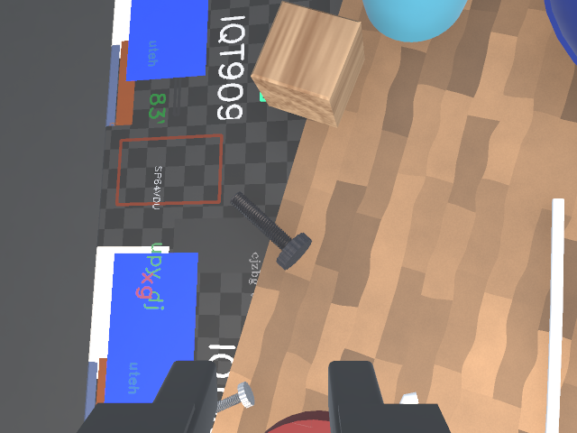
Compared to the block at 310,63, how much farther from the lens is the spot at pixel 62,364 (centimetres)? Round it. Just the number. 72
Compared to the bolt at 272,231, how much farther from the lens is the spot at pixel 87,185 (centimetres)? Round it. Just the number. 76
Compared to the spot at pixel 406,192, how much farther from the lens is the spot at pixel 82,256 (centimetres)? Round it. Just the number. 73
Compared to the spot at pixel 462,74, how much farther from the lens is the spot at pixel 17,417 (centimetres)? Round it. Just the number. 69
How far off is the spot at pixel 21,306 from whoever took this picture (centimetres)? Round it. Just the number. 104
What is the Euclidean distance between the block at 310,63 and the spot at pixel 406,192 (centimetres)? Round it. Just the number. 9
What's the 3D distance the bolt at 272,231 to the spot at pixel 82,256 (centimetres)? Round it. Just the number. 84
